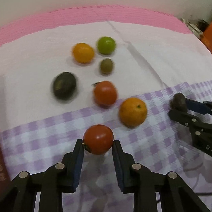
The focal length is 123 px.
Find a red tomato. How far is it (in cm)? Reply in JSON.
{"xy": [98, 139], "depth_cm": 11.0}
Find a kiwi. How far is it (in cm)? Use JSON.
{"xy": [106, 65], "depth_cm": 17.6}
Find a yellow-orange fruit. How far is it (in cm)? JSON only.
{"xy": [83, 53], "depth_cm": 17.7}
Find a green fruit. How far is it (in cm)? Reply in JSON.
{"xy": [105, 45], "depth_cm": 19.0}
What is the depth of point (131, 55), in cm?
21.9
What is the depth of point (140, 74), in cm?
20.1
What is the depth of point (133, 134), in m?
0.156
